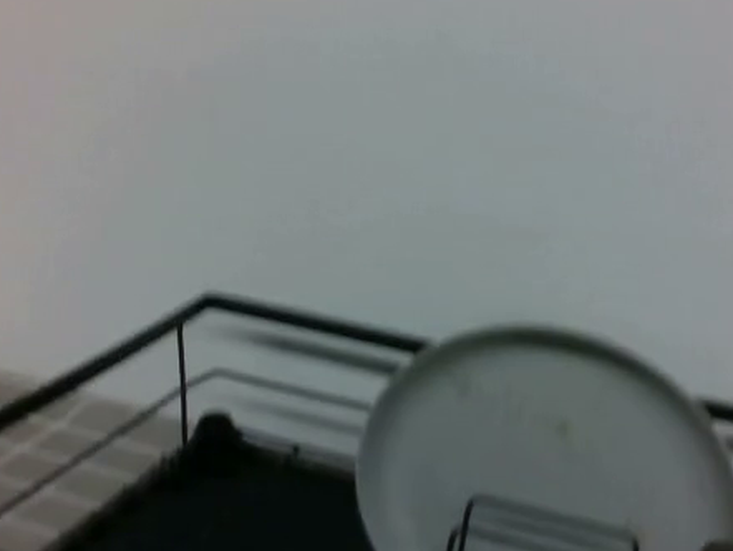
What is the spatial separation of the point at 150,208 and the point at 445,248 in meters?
0.209

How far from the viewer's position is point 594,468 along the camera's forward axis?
0.509 meters

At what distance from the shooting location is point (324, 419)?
0.698 metres

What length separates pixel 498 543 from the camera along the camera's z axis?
20.37 inches

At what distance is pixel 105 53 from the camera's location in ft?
2.139

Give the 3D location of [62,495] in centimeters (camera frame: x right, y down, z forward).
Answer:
(-18.7, 13.5, 61.4)

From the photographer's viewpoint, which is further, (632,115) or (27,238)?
(27,238)

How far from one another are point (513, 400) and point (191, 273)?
0.270m

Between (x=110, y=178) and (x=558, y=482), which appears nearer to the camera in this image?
(x=558, y=482)

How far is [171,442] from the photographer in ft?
2.226

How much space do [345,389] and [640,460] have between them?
0.242 m

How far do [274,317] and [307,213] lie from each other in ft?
0.250

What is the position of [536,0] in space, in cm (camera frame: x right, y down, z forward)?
(8.9, -14.4, 54.1)

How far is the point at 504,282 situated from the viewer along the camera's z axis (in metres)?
0.610

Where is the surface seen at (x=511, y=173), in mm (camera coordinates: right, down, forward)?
(83, -58, 582)

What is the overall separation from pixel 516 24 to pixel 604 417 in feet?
0.702

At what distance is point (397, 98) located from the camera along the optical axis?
0.591 metres

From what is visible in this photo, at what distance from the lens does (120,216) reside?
2.292 feet

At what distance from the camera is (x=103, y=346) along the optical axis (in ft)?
2.456

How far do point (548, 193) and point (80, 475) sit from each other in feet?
1.111
